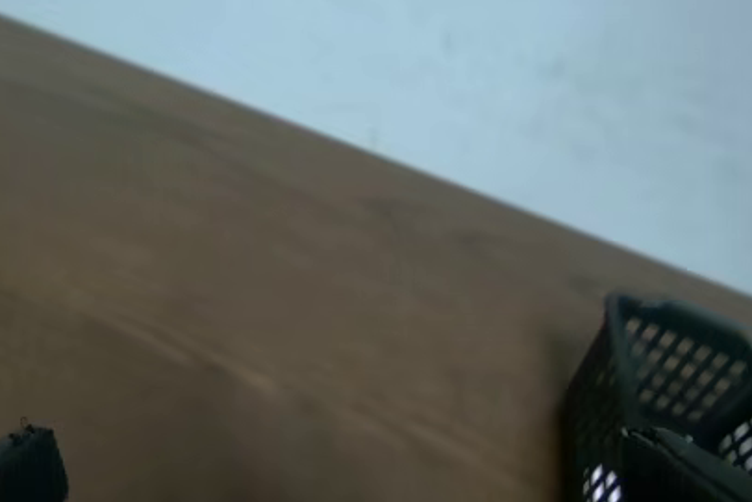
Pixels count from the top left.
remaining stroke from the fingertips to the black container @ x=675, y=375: 25.0 centimetres.
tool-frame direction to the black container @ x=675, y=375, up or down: Down.
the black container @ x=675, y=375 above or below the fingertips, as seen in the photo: Above.
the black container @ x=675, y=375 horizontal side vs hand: Right.
